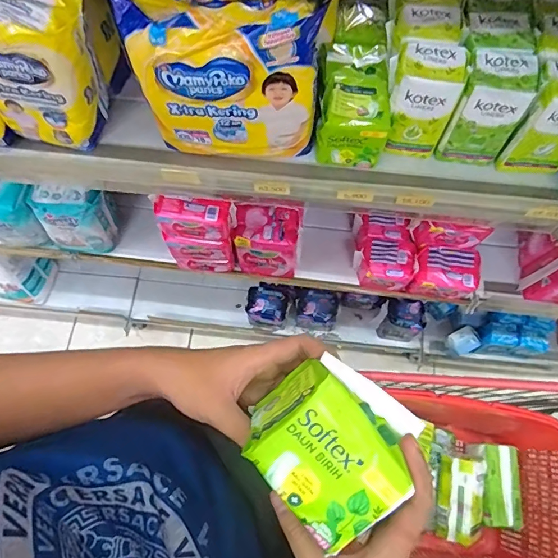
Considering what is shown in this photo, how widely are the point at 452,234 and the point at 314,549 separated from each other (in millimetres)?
719

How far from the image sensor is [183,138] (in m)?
0.618

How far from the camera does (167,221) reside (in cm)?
76.5

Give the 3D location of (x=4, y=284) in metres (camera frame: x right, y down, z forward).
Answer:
(-0.804, 0.016, 1.272)

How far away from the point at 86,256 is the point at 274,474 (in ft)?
2.890

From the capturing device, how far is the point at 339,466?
269 millimetres

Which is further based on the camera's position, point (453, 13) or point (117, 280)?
point (117, 280)

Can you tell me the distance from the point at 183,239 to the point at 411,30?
19.86 inches

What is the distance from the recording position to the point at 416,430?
1.006 ft

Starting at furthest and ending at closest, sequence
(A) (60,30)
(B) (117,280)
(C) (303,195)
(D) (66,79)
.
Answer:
(B) (117,280)
(C) (303,195)
(D) (66,79)
(A) (60,30)

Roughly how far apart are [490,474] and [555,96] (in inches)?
26.45

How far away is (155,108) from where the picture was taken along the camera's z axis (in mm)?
569

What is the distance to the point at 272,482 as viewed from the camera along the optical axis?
10.80 inches

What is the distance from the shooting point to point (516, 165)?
2.062 ft

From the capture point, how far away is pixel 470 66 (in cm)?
53.5

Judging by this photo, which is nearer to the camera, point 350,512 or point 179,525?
point 350,512

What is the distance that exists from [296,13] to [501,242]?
31.54 inches

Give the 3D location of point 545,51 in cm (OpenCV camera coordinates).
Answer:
(33.4, -28.5, 54.5)

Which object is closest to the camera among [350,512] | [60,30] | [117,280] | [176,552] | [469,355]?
[350,512]

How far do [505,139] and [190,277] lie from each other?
104.0 cm

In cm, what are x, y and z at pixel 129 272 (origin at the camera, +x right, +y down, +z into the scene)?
(-49.2, -2.1, 143.6)

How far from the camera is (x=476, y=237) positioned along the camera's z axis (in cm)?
86.7

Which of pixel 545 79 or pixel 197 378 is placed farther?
pixel 545 79
